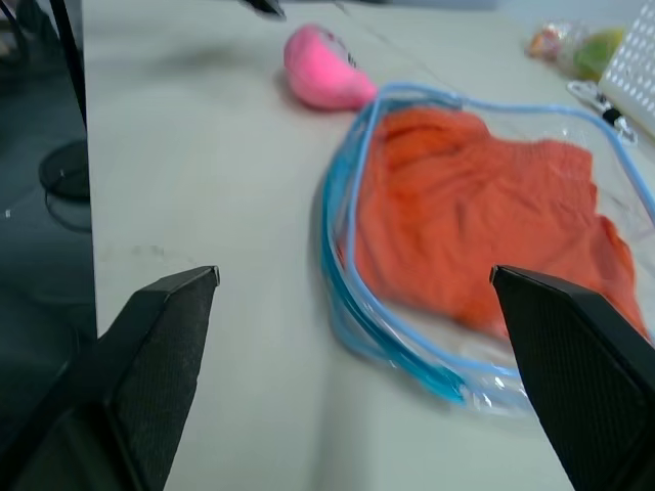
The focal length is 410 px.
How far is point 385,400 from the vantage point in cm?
18.3

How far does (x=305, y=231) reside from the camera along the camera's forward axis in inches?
10.29

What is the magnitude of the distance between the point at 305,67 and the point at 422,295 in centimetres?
23.7

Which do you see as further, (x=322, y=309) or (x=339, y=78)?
(x=339, y=78)

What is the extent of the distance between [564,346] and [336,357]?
0.134m

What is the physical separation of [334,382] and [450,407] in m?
0.054

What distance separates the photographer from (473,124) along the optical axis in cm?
33.7

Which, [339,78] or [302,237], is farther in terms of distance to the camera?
[339,78]

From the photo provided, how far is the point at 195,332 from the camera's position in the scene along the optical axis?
0.284ft

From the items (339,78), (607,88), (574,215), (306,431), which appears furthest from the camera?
(607,88)

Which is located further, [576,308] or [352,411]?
[352,411]

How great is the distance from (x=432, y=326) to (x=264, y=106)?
256 millimetres

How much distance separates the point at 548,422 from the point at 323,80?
1.086 ft

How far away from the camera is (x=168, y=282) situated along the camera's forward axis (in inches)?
3.29

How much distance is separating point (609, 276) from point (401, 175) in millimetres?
143

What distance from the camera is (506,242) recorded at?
249 millimetres

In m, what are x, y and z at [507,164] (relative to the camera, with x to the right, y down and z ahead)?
(0.139, -0.061, 0.303)

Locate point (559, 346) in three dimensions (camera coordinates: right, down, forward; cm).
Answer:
(4.4, 1.9, 7.4)

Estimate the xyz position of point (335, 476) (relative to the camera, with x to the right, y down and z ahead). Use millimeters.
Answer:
(5, 91, 157)

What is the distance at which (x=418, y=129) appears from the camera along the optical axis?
324mm

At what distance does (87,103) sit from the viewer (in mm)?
347

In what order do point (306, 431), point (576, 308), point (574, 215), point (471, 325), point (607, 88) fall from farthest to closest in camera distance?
point (607, 88) → point (574, 215) → point (471, 325) → point (306, 431) → point (576, 308)

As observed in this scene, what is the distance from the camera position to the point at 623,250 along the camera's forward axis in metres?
0.255
